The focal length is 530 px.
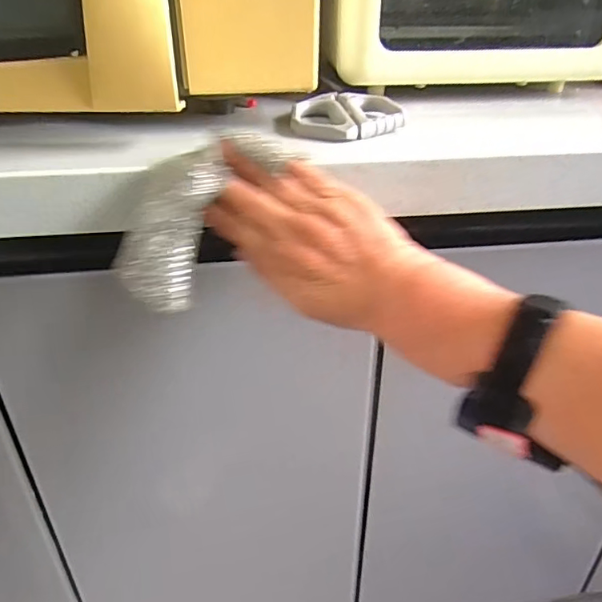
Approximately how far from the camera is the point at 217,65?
1.300ft

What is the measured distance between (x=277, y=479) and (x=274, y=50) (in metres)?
0.628

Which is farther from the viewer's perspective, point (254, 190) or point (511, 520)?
point (511, 520)

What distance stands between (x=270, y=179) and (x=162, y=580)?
0.705 metres

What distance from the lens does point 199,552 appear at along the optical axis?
820 mm

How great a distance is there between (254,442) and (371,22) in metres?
0.589

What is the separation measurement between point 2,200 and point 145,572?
64.5 centimetres

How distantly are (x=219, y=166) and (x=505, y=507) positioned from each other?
0.869 meters

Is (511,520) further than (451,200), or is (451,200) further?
(511,520)

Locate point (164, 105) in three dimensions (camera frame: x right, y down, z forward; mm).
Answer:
(-92, -132, 360)

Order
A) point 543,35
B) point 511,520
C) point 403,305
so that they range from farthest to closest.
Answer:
point 511,520 → point 543,35 → point 403,305

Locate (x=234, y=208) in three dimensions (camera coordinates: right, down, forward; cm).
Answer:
(-4.3, -6.0, 34.3)

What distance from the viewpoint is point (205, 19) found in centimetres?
37.6

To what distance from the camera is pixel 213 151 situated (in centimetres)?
34.0

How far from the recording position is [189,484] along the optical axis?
0.804 metres

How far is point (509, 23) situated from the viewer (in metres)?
0.485

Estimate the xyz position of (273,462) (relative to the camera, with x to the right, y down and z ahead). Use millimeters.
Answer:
(-42, 248, 818)

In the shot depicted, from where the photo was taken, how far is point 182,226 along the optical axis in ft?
1.111

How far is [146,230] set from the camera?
34.1 cm

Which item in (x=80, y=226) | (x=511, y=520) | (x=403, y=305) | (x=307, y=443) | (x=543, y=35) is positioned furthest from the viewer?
(x=511, y=520)

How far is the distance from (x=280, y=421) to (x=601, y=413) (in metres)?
0.588

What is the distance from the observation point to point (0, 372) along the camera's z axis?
471 millimetres

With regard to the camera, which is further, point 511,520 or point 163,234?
point 511,520
